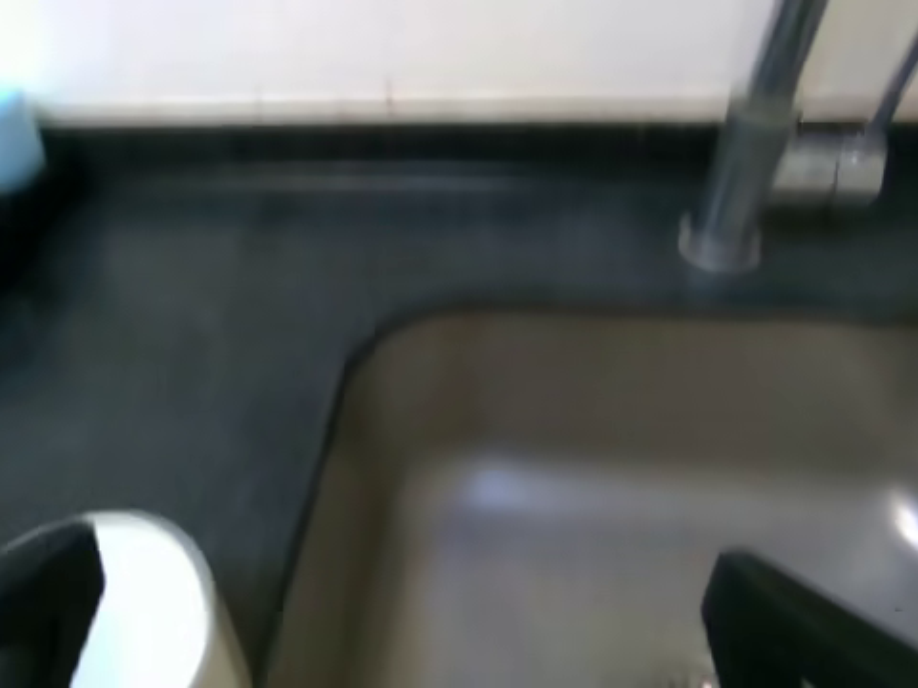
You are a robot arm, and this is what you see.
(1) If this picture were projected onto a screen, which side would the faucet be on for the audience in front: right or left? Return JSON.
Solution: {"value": "right"}
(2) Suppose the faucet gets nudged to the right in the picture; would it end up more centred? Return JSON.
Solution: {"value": "no"}
